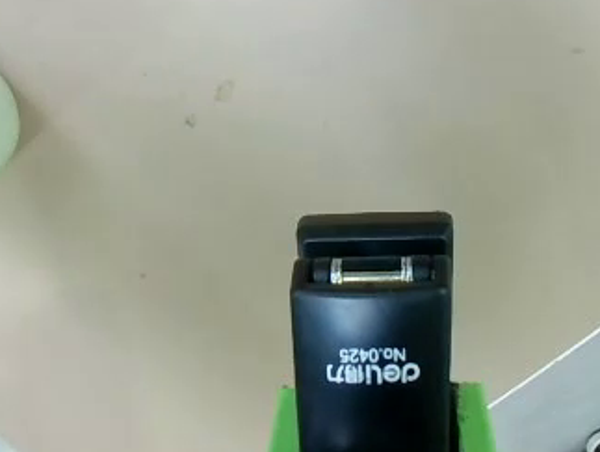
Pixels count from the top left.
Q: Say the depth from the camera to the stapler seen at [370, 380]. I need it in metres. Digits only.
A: 0.119
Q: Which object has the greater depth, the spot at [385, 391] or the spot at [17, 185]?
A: spot at [17, 185]
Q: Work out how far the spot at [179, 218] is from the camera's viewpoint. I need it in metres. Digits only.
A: 0.337
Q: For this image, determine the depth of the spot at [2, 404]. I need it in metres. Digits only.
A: 0.405
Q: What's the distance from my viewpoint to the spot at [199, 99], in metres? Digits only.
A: 0.312
